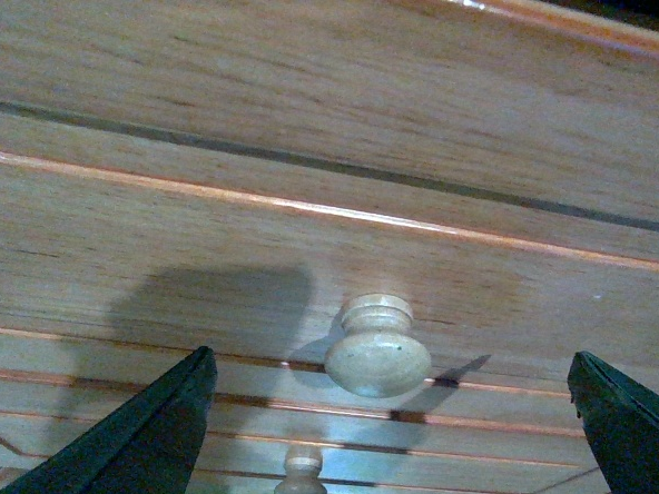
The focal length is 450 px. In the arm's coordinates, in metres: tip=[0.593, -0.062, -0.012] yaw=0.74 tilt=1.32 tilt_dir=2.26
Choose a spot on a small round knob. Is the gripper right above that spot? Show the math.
Small round knob: pixel (376, 348)
Going straight down, the gripper lands at: (390, 366)
Offset right in the picture ≈ -0.006 m
Offset up in the picture ≈ -0.004 m
Picture right, in the arm's axes = (cos(yaw), sin(yaw)) = (cos(0.74), sin(0.74)) = (0.738, 0.674)
Picture up, in the arm's axes = (-sin(yaw), cos(yaw)) = (-0.674, 0.738)
Move = offset right * picture right + offset up * picture up = -0.006 * (0.738, 0.674) + (-0.004) * (-0.674, 0.738) = (-0.002, -0.007) m
New position = tip + move = (0.593, -0.062) + (-0.002, -0.007) = (0.591, -0.069) m
Length of the move = sqrt((-0.002)^2 + (-0.007)^2) = 0.007 m
Lined up (within 0.02 m)? 0.007 < 0.02, so yes
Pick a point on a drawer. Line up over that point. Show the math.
Drawer: pixel (219, 256)
Going straight down, the gripper lands at: (390, 366)
Offset right in the picture ≈ -0.041 m
Offset up in the picture ≈ 0.009 m
Picture right, in the arm's axes = (cos(yaw), sin(yaw)) = (cos(0.74), sin(0.74)) = (0.738, 0.674)
Picture up, in the arm's axes = (-sin(yaw), cos(yaw)) = (-0.674, 0.738)
Move = offset right * picture right + offset up * picture up = -0.041 * (0.738, 0.674) + 0.009 * (-0.674, 0.738) = (-0.036, -0.021) m
New position = tip + move = (0.593, -0.062) + (-0.036, -0.021) = (0.557, -0.083) m
Length of the move = sqrt((-0.036)^2 + (-0.021)^2) = 0.042 m
Lined up before the move (within 0.02 m)? 0.042 >= 0.02, so no
